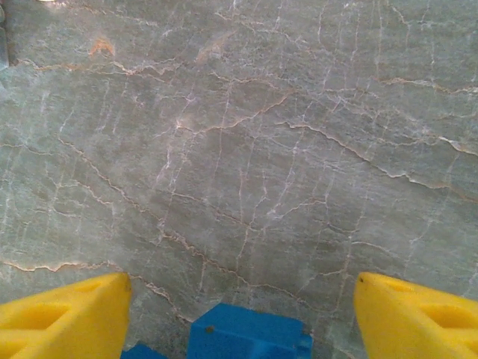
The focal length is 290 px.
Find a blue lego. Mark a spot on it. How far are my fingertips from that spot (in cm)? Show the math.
Where the fingertips would meet: pixel (243, 287), depth: about 9.3 cm
Blue lego: pixel (250, 338), depth: about 9.6 cm
Ahead = object depth - fingertip depth = 9.6 - 9.3 = 0.3 cm
Right of the fingertips: about 0.2 cm
Down from the fingertips: about 1.8 cm
Total distance = sqrt(ahead^2 + right^2 + down^2) = sqrt(0.3^2 + 0.2^2 + 1.8^2) = 1.8 cm
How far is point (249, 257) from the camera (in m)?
0.135
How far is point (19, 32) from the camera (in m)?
0.205
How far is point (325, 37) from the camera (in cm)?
14.4
